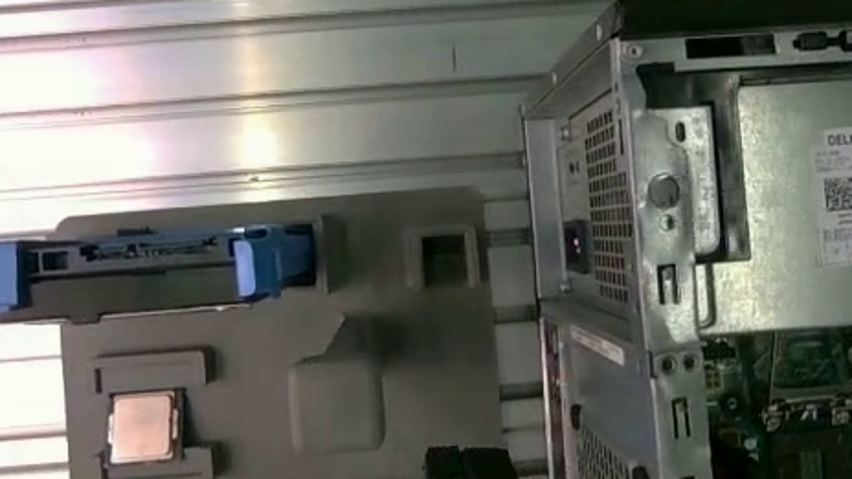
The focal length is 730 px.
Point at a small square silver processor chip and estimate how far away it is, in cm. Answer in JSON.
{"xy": [145, 421], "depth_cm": 35.5}
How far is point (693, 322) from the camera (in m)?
0.207
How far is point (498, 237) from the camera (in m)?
0.380
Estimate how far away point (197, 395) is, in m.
0.364
